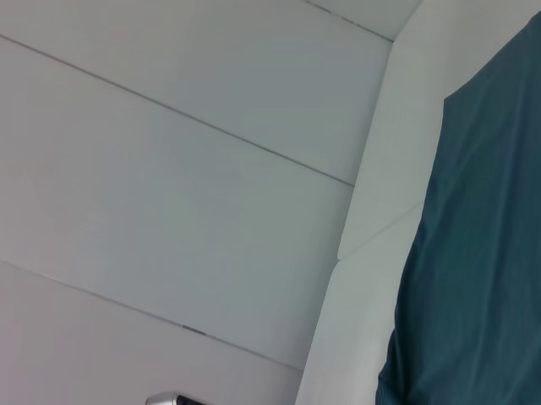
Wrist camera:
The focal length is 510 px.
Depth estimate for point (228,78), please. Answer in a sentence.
Along the camera's viewing axis, point (228,78) is 112 cm out.
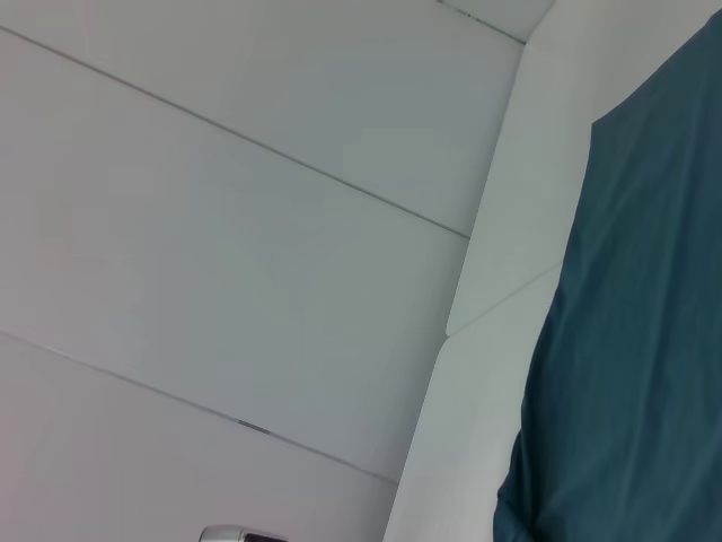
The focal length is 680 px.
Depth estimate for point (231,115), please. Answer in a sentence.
Along the camera's viewing axis, point (231,115) is 108 cm out.
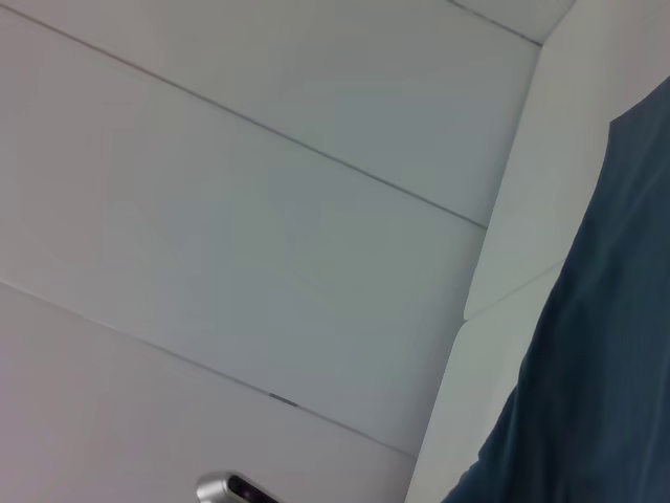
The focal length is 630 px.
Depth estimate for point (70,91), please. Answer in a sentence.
Along the camera's viewing axis, point (70,91) is 105 cm out.
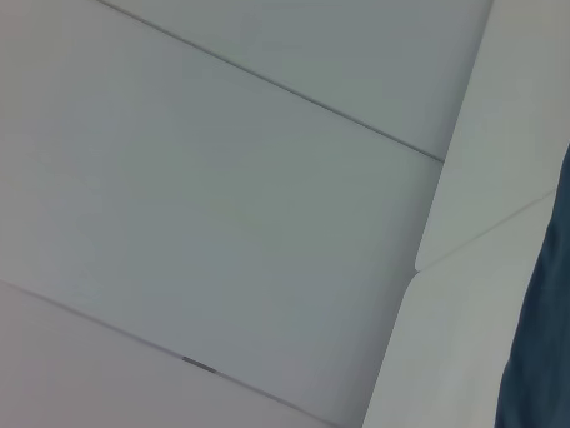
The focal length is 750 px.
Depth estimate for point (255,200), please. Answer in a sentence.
Along the camera's viewing axis, point (255,200) is 103 cm out.
